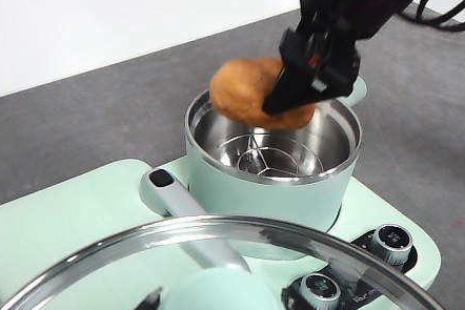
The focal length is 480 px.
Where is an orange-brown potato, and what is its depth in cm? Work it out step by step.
Pixel: (240, 85)
Endpoints: (262, 58), (262, 126)
Apparent size = 126 - 58 = 68 px
Actual size ~ 5.7 cm
Depth = focal length * actual size / apparent size = 480 * 5.7 / 68 = 40.2 cm
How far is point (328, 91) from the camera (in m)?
0.361
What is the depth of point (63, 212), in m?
0.417
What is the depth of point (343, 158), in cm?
42.6
